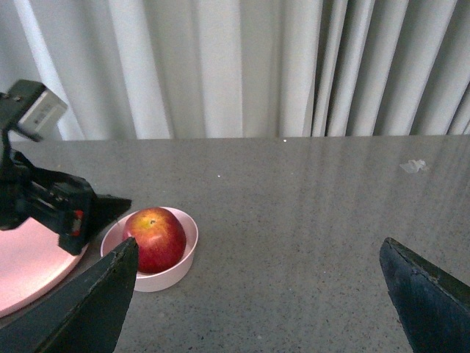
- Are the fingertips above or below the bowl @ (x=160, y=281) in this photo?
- above
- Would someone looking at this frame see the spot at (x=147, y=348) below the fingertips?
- yes
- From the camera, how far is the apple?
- approximately 34.6 cm
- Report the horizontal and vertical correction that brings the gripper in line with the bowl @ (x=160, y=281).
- left: 9.6 cm / down: 20.4 cm
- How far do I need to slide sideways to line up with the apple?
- left: 10.1 cm
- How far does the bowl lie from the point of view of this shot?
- approximately 34.1 cm
